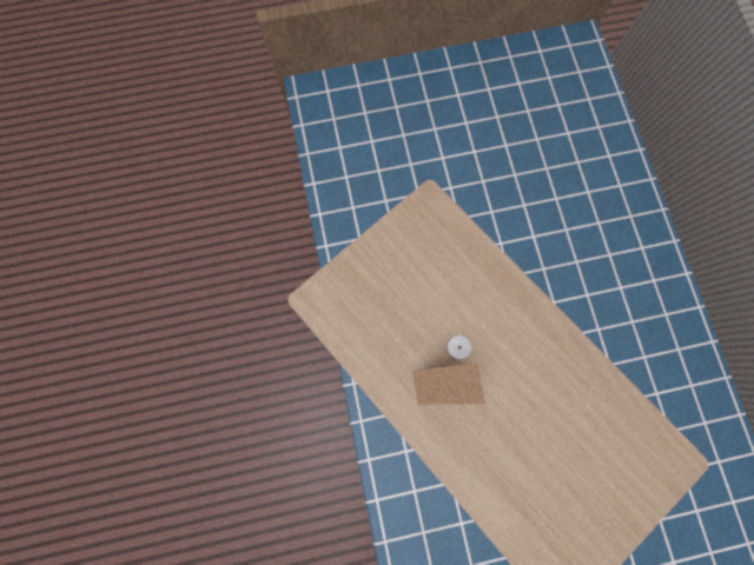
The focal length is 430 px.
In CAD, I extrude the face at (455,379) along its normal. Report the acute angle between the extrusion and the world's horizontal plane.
approximately 27 deg
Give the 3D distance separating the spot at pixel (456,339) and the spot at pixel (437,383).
approximately 3.3 inches
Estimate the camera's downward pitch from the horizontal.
approximately 78 deg
